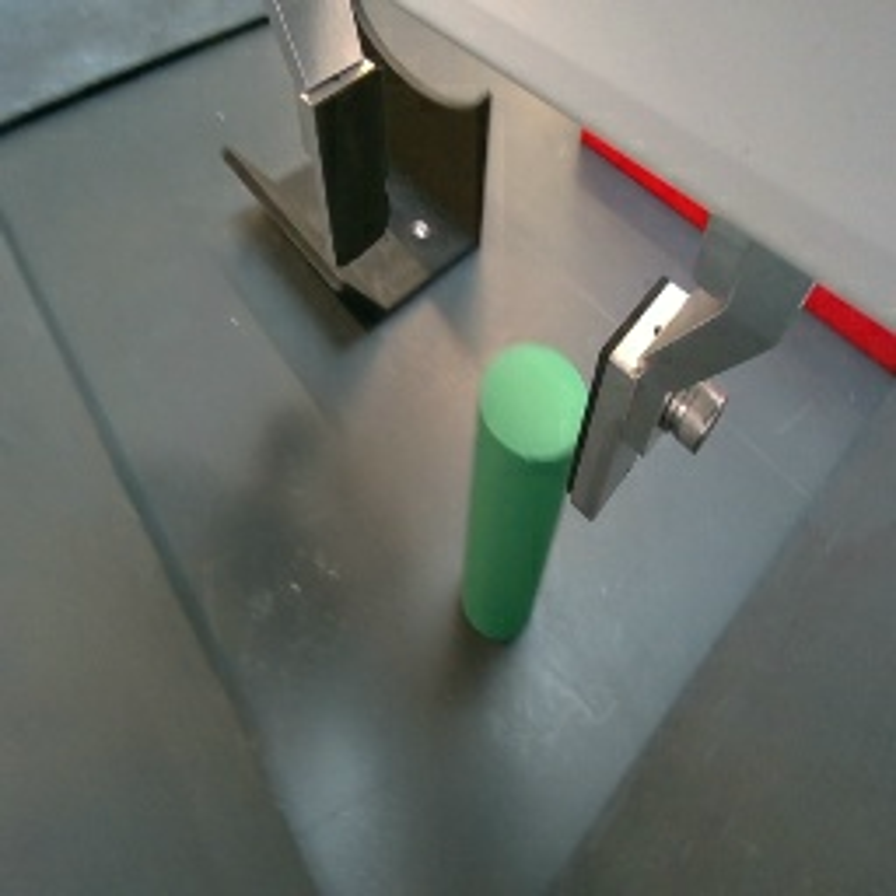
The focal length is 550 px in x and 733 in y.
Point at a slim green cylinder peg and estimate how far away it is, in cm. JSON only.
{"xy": [533, 400], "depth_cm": 15.8}
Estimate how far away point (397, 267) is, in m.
0.324
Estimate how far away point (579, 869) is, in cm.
18.4
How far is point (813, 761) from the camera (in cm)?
16.6
